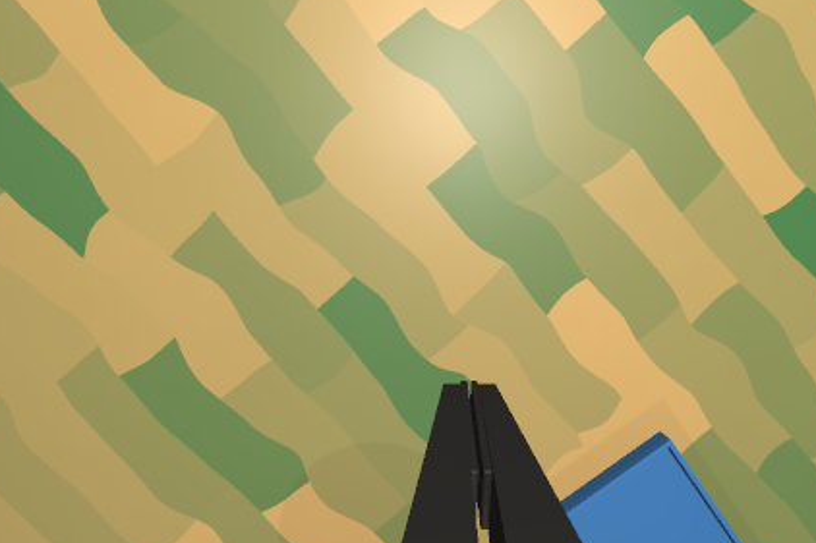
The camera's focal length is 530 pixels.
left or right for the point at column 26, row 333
Left
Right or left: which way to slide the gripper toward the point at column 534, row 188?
Right
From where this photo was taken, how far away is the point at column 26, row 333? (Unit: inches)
Roughly 9 in
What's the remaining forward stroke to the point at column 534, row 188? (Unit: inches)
Roughly 4 in
